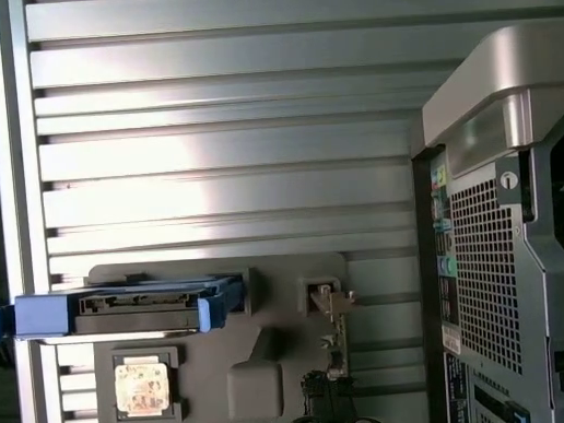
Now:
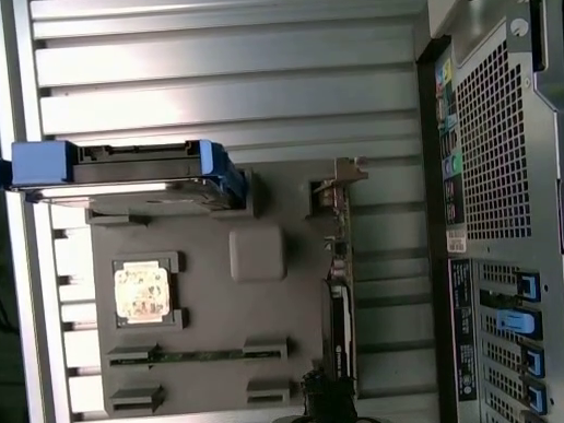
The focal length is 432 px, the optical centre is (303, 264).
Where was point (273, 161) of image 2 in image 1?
[271, 254]
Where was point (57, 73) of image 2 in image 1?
[60, 169]
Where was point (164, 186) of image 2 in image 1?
[163, 335]
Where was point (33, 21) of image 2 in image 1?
[37, 117]
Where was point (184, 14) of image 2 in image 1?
[185, 110]
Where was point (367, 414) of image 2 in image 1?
out of view
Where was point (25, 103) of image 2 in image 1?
[28, 197]
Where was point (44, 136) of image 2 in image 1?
[46, 231]
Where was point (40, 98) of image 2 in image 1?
[43, 193]
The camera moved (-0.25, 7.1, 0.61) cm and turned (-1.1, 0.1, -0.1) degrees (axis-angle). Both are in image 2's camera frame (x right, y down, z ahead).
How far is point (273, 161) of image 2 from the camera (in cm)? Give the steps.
In image 1: (271, 254)
Lens distortion: small
With the camera's turn undone = (271, 254) rotated by (1.1, -0.1, 0.1) degrees = (270, 246)
Parallax in y = 246 - 161 = 85 px
Pixels from centre = 246 - 264 = -18 px
Depth = (focal length × move down - pixels from centre × move ahead) / parallax = (432 × 7.1 - (-18) × 0.61) / 85 = (3067.2 - (-10.98)) / 85 = 3078.18 / 85 = 36.2 cm
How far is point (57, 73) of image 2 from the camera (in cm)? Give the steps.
In image 1: (60, 169)
Lens distortion: small
With the camera's turn undone = (60, 169) rotated by (1.1, -0.1, 0.1) degrees = (58, 160)
Parallax in y = 160 - 73 = 87 px
Pixels from centre = 160 - 264 = -104 px
Depth = (focal length × move down - pixels from centre × move ahead) / parallax = (432 × 7.1 - (-104) × 0.61) / 87 = (3067.2 - (-63.44)) / 87 = 3130.64 / 87 = 36.0 cm
